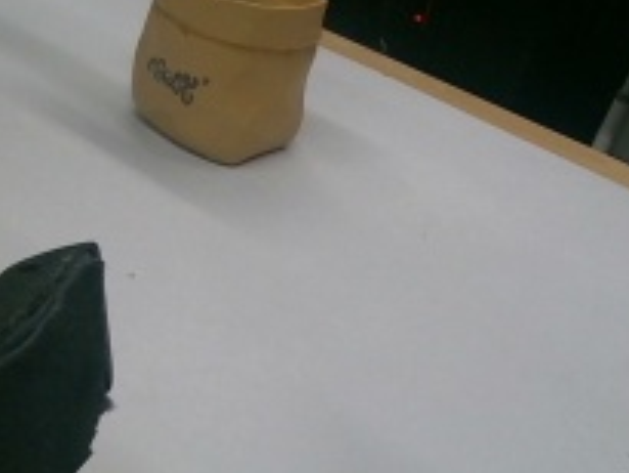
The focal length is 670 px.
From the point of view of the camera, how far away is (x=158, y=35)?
300 mm

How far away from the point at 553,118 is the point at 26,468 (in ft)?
5.853

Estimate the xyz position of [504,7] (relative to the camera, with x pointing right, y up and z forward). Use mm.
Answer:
(500, 600, 1729)

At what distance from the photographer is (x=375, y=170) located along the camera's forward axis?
0.345 m

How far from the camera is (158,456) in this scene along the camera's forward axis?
17.8 cm

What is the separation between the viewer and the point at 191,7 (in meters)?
0.280

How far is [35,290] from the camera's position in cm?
7.9

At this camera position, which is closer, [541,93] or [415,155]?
[415,155]

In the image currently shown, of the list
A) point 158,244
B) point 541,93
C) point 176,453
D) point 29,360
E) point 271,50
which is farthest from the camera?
point 541,93

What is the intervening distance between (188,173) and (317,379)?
0.129 m

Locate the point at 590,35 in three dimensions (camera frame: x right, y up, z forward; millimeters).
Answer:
(664, 483, 1577)

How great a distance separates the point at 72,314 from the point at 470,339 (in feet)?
0.621

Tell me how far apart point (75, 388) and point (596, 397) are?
20.2 cm

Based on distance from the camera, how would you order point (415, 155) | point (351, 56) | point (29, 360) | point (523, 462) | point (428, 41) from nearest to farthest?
point (29, 360) < point (523, 462) < point (415, 155) < point (351, 56) < point (428, 41)

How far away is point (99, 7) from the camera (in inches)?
18.11

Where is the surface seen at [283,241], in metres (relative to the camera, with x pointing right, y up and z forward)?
(-0.012, -0.002, 0.274)

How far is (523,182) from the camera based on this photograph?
37.1cm

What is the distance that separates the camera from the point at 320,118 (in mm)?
384

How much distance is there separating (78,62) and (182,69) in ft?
0.363

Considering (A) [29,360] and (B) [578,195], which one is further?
(B) [578,195]

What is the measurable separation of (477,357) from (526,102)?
5.346 feet

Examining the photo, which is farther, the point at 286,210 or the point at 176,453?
the point at 286,210

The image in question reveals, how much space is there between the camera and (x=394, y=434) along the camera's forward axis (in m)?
0.201
